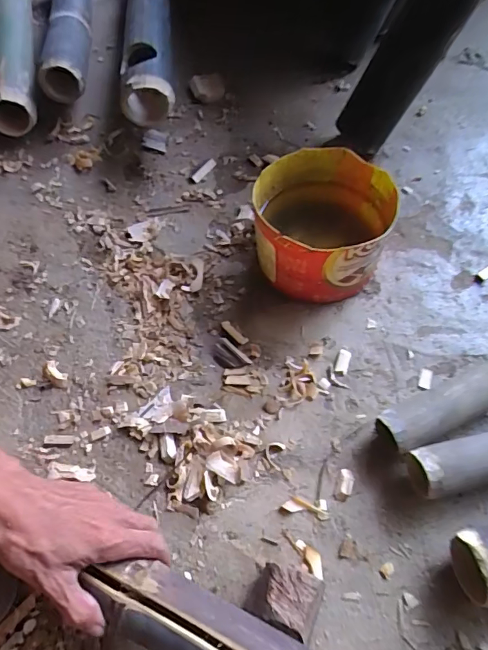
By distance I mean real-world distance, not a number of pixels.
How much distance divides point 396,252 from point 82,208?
0.41 metres

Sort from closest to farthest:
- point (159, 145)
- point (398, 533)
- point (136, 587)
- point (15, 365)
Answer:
1. point (136, 587)
2. point (398, 533)
3. point (15, 365)
4. point (159, 145)

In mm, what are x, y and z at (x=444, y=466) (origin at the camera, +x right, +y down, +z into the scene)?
(169, 119, 395)

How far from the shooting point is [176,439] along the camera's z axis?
45.7cm

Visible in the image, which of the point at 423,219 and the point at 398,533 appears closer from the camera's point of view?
the point at 398,533

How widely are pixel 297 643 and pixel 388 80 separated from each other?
1.883 ft

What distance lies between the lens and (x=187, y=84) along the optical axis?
71.9 centimetres

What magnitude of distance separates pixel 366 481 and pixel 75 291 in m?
0.38

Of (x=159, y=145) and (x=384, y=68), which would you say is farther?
(x=159, y=145)

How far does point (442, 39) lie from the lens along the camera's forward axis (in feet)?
1.66

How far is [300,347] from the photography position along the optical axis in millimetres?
505

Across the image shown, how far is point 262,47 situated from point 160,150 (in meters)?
0.34

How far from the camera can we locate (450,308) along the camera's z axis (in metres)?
0.52

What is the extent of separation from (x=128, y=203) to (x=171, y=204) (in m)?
0.06

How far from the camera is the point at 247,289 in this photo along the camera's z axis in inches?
21.60

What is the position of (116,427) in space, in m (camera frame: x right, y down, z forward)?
(-0.128, 0.102, 0.470)

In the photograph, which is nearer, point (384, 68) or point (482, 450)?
point (482, 450)

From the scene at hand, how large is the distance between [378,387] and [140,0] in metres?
0.66

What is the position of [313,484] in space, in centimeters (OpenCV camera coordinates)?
(6.5, 14.9, 43.8)

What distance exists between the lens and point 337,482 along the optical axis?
1.431 ft

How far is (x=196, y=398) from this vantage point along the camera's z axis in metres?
0.48

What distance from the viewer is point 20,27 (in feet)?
2.58

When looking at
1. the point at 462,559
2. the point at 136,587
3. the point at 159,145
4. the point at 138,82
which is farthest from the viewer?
the point at 159,145
